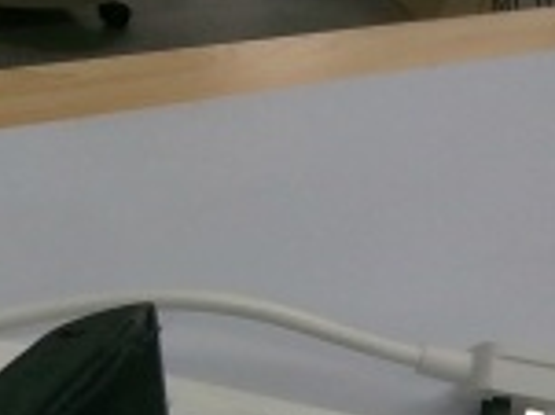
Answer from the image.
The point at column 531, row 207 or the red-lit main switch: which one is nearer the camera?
not in view
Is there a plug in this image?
yes
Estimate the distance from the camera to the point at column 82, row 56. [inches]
approx. 70.7 inches
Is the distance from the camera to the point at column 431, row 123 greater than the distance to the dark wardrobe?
dark wardrobe not visible
